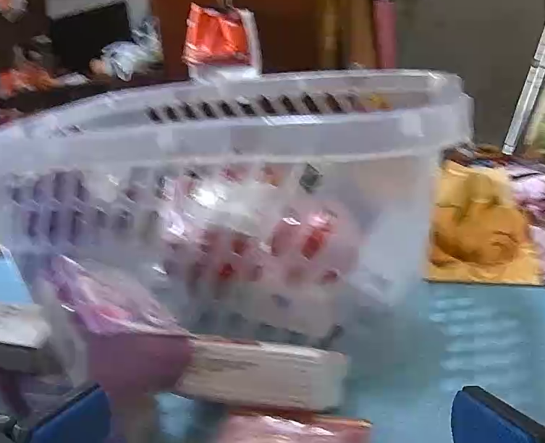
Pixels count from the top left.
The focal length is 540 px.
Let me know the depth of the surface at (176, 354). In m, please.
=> The camera is separated from the surface at (176, 354) by 0.200 meters.
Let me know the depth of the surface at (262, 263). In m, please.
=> The camera is separated from the surface at (262, 263) by 0.240 meters.
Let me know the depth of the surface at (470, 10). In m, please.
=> The camera is separated from the surface at (470, 10) by 2.352 meters.
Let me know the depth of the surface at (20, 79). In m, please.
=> The camera is separated from the surface at (20, 79) by 2.914 meters.
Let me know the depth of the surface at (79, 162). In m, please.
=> The camera is separated from the surface at (79, 162) by 0.232 meters.
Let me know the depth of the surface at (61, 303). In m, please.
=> The camera is separated from the surface at (61, 303) by 0.194 meters.
